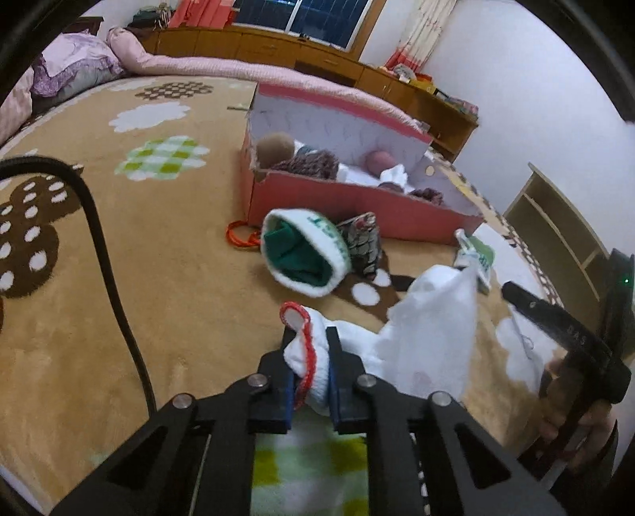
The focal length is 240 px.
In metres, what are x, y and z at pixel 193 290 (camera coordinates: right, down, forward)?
(-0.066, 0.011, 0.131)

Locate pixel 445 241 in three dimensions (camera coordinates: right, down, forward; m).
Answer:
(0.160, -0.035, 0.248)

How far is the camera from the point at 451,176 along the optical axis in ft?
1.860

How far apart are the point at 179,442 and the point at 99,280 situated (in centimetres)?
12.1

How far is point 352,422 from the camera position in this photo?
6.4 cm

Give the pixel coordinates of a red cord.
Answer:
[237, 235]

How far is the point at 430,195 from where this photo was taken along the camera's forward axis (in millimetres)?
232

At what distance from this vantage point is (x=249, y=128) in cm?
19.2

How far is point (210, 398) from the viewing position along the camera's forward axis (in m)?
0.070

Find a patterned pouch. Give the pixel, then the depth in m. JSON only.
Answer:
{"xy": [363, 242], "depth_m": 0.167}

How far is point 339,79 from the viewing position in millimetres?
1704

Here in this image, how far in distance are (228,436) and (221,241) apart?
0.433 ft

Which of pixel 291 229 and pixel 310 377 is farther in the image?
pixel 291 229

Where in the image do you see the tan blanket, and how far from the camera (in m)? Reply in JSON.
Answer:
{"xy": [178, 278], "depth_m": 0.132}

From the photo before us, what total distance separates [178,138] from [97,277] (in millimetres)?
227

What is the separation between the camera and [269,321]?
5.30 inches

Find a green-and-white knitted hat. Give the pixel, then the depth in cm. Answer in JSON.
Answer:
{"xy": [305, 254], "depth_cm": 14.4}

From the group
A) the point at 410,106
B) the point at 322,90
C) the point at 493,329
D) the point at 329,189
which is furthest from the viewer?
the point at 410,106

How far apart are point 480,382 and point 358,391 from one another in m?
0.155

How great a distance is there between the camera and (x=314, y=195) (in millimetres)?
165
